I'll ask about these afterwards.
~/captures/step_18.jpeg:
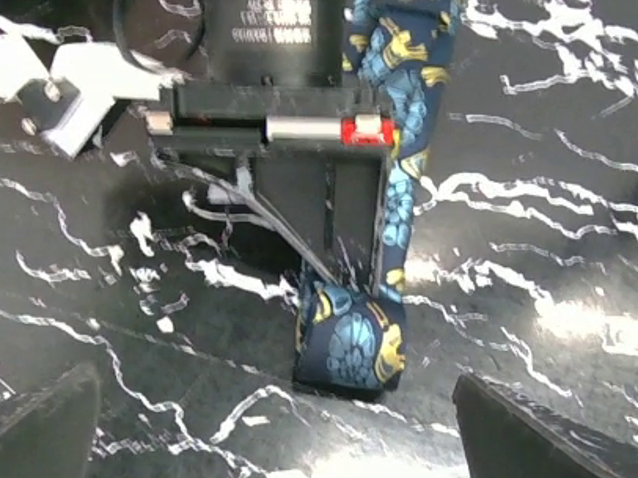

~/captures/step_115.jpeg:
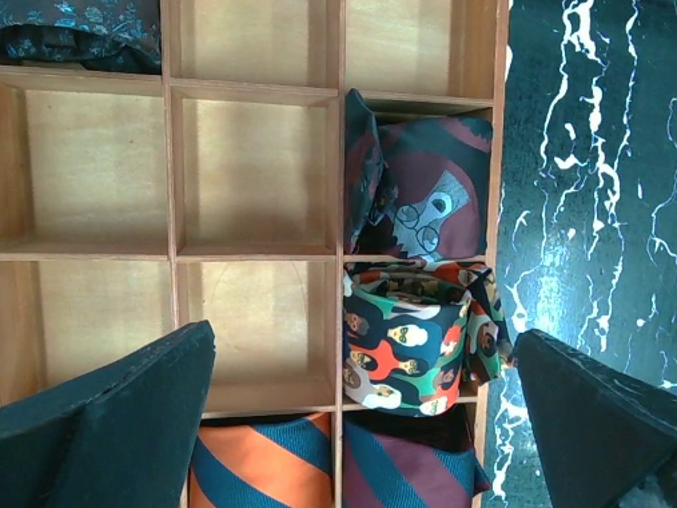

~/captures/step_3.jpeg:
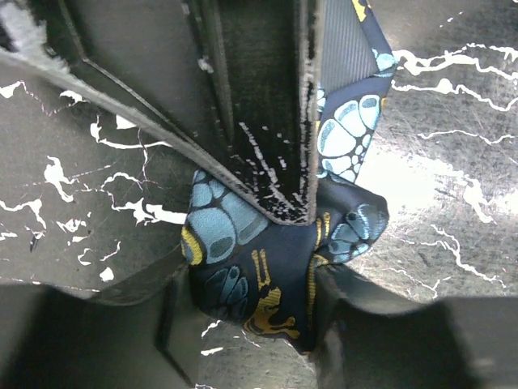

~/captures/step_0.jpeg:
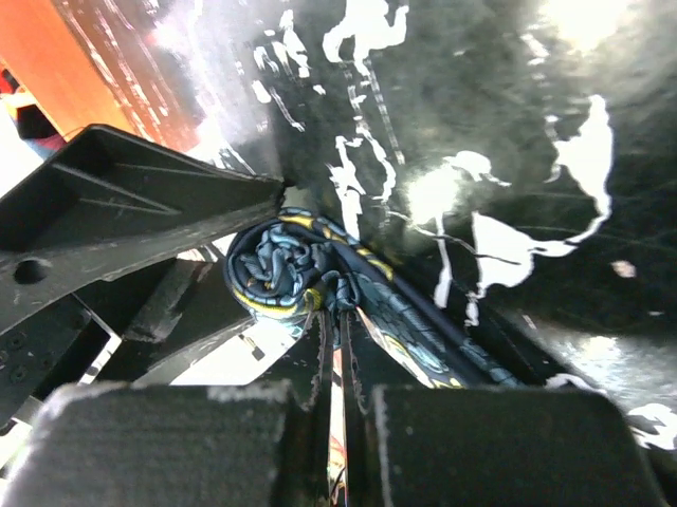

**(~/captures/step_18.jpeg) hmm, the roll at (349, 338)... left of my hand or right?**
right

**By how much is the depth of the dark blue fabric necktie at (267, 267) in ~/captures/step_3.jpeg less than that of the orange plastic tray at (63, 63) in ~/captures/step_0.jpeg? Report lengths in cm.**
19.8 cm

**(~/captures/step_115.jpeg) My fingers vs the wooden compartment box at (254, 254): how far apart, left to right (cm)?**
6.0 cm to the left

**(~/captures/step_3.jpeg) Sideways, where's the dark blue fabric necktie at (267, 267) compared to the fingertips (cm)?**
0.5 cm to the right

